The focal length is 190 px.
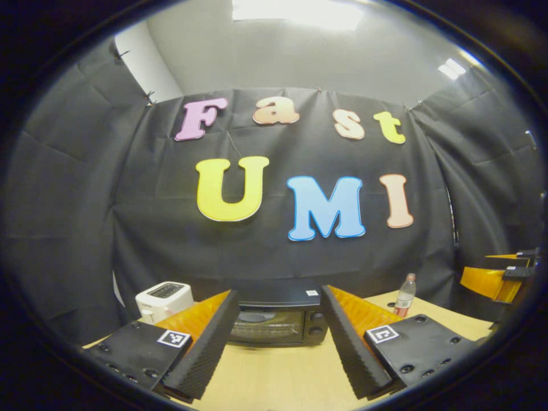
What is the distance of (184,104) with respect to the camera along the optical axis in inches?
41.41

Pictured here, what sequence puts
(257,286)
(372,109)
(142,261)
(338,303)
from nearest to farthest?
(338,303) < (257,286) < (142,261) < (372,109)

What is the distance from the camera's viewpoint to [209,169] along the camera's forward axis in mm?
857

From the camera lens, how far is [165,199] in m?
0.802

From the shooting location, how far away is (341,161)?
0.897 metres

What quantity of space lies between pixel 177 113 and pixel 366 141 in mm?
1278

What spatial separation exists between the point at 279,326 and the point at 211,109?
1.348 m

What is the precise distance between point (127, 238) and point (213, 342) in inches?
39.35

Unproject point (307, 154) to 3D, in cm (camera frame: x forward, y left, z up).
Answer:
(90.1, -17.5, 29.7)

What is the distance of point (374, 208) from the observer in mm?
835

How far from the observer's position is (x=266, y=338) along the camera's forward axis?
41.7 cm

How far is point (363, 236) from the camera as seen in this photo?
2.618 feet

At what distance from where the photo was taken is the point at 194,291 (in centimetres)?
72.2

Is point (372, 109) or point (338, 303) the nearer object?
point (338, 303)

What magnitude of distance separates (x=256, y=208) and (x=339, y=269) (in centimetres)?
49.8

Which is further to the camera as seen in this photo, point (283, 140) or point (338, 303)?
point (283, 140)

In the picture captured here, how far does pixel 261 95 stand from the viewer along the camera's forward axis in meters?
1.071

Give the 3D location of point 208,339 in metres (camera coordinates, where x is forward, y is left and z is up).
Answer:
(0.067, 0.035, -0.080)

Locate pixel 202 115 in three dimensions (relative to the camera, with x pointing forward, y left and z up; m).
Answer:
(1.010, 0.473, 0.684)

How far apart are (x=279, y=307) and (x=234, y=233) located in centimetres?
45.2

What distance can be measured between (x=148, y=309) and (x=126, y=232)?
1.885 ft

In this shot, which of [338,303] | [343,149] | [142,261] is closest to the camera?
[338,303]

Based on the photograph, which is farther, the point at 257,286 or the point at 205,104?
the point at 205,104
